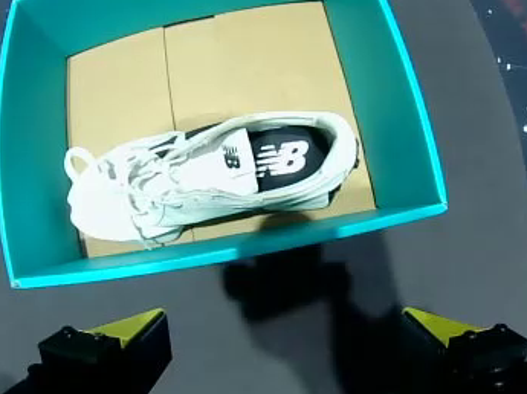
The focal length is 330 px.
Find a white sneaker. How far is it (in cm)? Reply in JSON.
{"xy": [269, 161], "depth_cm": 30.5}
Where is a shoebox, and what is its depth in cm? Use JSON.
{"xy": [194, 31], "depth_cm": 35.7}
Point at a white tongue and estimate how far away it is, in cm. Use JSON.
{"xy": [225, 167], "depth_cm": 25.3}
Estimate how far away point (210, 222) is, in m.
0.348
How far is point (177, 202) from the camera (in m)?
0.246
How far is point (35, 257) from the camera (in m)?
0.234
